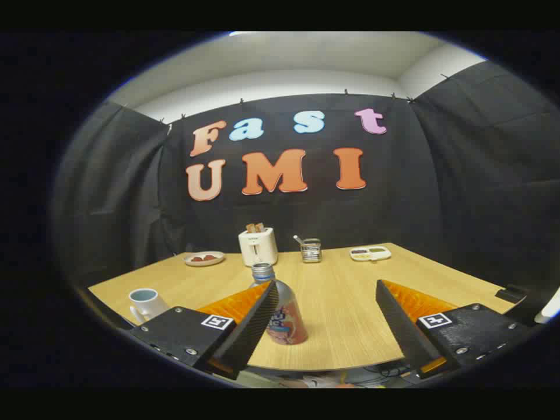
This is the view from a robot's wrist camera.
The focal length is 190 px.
Along the camera's viewing axis, how much farther is the spot at pixel (217, 212) than the spot at pixel (291, 266)?
a) 36 cm
b) 17 cm
a)
The bottle located at (283, 312) closer than the spot at pixel (280, 187)?
a) No
b) Yes
b)
The spot at pixel (319, 216) — depth?
a) 157 cm
b) 95 cm
b)
Camera-wise, the spot at pixel (394, 301) or the spot at pixel (399, 131), which is closer?
a) the spot at pixel (399, 131)
b) the spot at pixel (394, 301)
b)
Find the distance between the spot at pixel (429, 266) and the camera.
a) 44 cm
b) 66 cm
c) 29 cm
d) 19 cm
a)
distance from the bottle located at (283, 312) to the spot at pixel (429, 266)?
a) 53 cm
b) 26 cm
a)
Please give distance of the spot at pixel (217, 212) from the spot at pixel (319, 216).
a) 109 cm
b) 59 cm
b)
